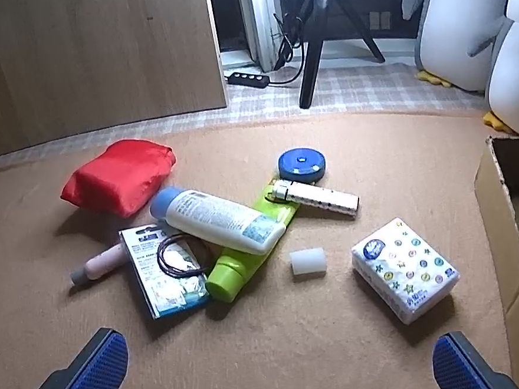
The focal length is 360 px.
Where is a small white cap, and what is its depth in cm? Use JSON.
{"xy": [307, 261], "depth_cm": 30.3}
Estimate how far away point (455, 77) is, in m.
0.458
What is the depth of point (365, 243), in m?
0.290
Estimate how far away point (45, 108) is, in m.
0.501
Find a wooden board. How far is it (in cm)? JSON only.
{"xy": [71, 22], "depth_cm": 41.2}
